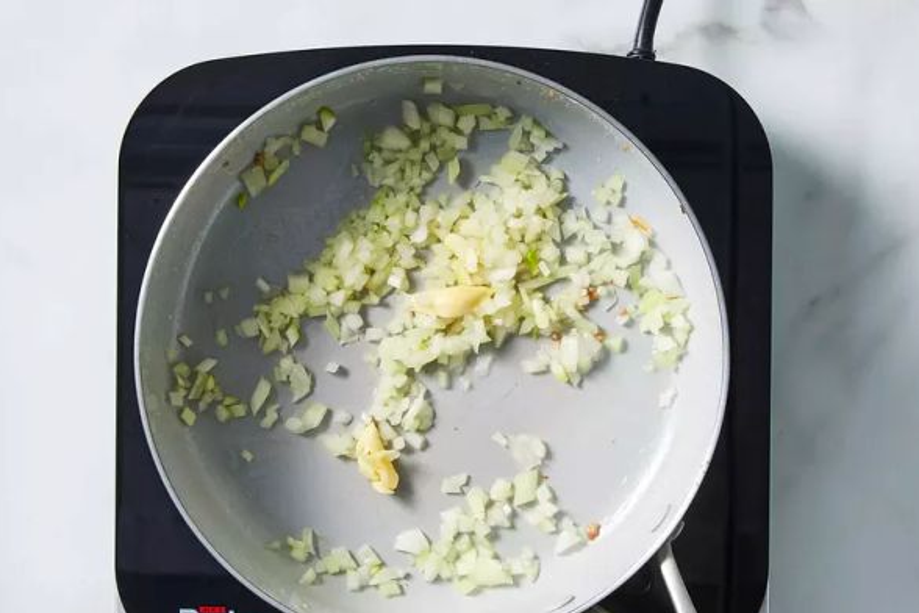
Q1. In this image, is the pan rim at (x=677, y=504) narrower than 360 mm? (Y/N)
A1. Y.

